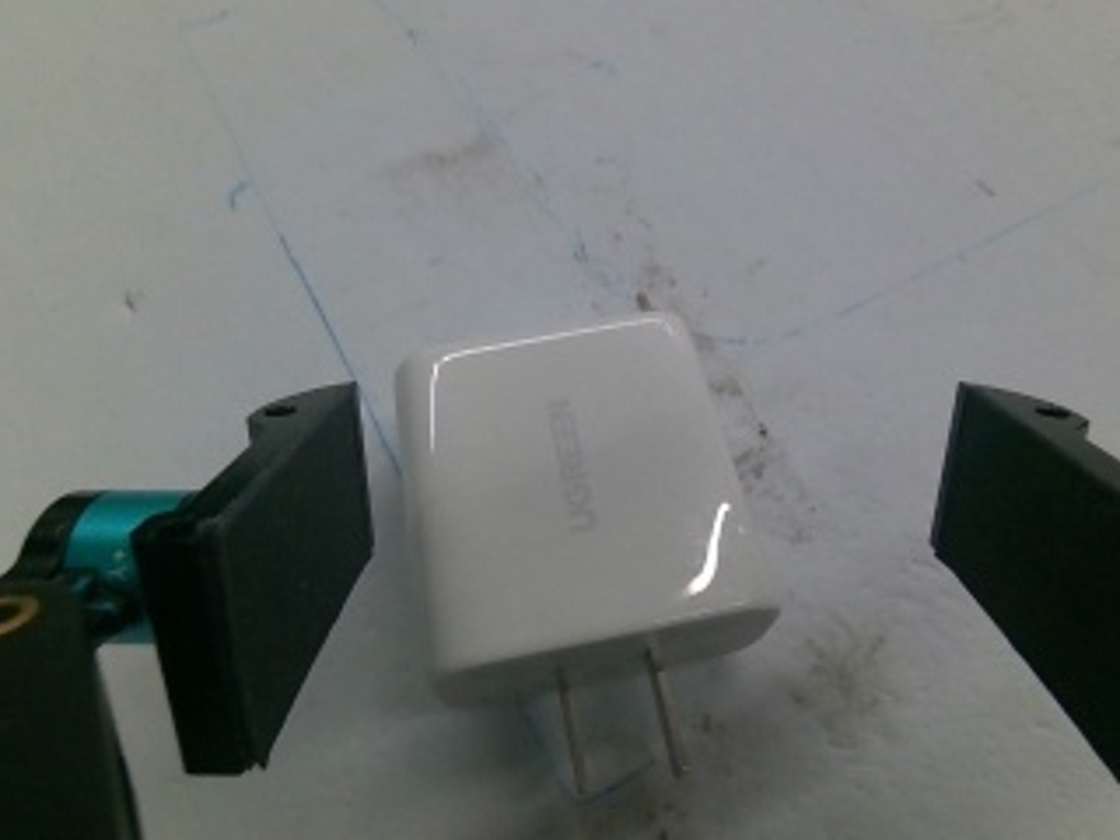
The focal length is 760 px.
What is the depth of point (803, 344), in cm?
14.9
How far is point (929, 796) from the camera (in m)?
0.108
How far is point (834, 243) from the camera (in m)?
0.163
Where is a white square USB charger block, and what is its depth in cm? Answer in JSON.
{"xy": [596, 575], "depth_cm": 10.1}
